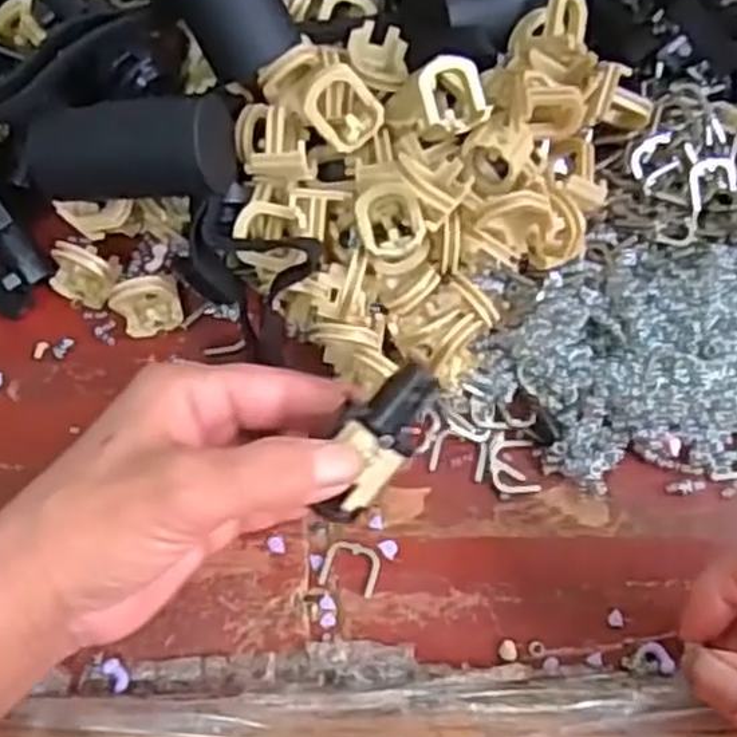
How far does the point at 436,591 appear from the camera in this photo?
11.79 inches

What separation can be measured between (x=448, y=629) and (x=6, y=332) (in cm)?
19.0

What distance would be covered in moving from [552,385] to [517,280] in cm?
4.0

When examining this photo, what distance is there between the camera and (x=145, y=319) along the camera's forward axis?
32.5cm

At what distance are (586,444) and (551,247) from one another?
6.9cm

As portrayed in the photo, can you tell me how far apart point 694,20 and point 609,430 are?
15.0cm

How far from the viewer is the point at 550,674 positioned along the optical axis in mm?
286

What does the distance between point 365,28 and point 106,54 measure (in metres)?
0.090

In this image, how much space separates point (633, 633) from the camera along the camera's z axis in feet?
0.965

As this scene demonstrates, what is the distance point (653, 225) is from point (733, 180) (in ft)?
0.110

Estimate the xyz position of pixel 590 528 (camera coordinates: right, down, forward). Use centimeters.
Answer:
(7.6, 5.5, 30.6)

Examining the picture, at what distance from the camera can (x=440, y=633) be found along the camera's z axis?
0.967 ft

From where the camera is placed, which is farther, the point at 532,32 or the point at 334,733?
the point at 532,32

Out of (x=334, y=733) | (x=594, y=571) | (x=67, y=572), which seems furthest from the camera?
(x=594, y=571)

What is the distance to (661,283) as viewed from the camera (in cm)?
31.3

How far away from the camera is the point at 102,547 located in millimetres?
231

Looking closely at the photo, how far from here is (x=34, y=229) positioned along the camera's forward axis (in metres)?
0.328

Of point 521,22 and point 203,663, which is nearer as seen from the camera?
point 203,663

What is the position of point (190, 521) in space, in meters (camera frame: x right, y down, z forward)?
(-0.046, 0.040, 0.230)

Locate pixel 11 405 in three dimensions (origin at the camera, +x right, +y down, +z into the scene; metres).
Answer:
(-0.129, 0.014, 0.320)

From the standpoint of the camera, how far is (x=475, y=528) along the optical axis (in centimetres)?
30.7

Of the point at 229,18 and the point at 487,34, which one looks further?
the point at 487,34

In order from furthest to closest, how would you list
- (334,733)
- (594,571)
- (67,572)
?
1. (594,571)
2. (334,733)
3. (67,572)
